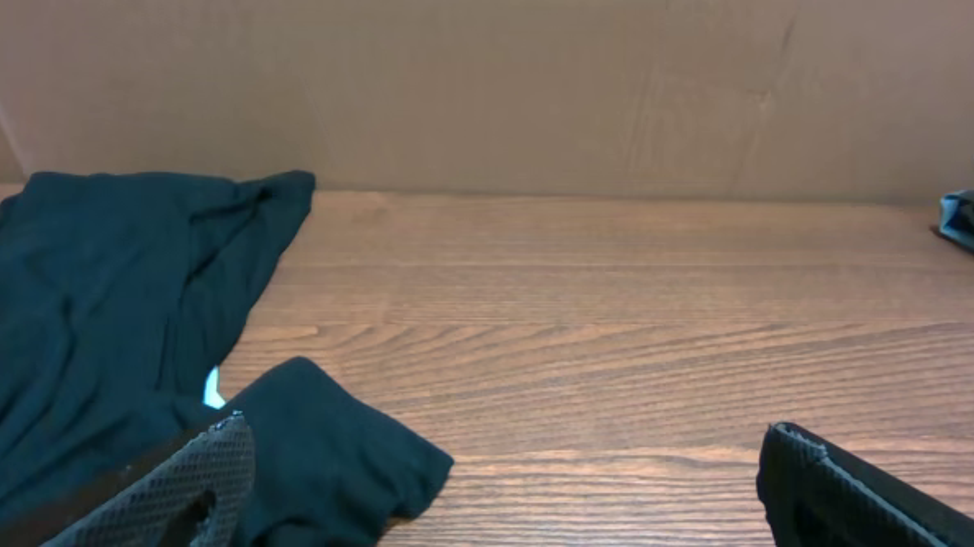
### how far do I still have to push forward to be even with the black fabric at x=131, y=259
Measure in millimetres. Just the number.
278

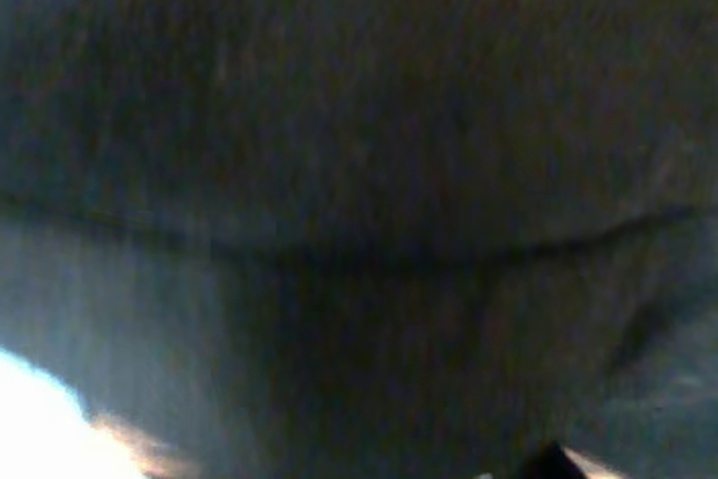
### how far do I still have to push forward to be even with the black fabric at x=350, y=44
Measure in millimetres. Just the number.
38

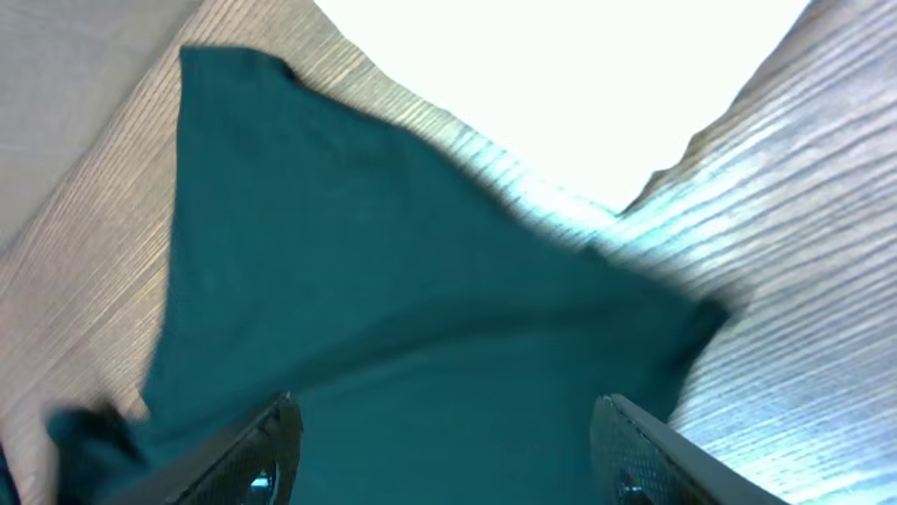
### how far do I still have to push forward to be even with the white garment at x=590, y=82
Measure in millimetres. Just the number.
155

